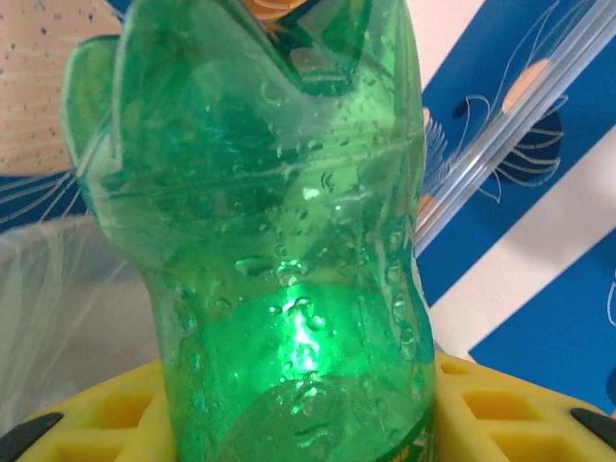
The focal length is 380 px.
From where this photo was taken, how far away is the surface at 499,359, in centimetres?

71.2cm.

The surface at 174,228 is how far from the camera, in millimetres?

67mm.

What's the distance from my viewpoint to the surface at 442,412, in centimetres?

6.6cm.

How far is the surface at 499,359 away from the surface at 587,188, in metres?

0.343m.

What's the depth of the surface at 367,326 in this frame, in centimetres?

6.3cm.

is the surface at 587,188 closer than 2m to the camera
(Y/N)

Y.

